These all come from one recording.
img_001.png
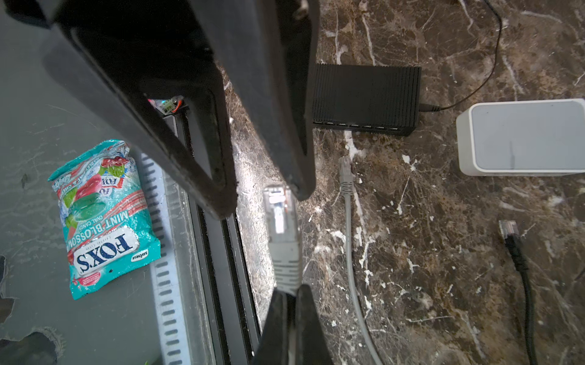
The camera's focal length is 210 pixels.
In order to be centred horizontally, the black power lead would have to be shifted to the left.
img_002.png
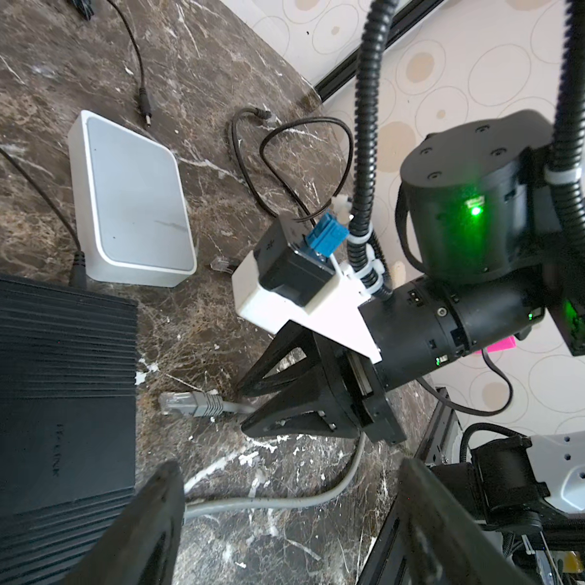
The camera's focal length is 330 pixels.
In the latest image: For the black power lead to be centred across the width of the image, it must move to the right.
